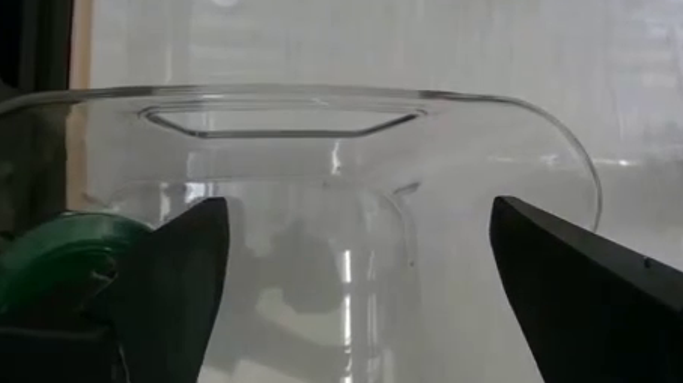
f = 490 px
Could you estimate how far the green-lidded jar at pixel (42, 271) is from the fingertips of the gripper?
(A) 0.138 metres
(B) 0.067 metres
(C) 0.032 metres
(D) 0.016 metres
(B)
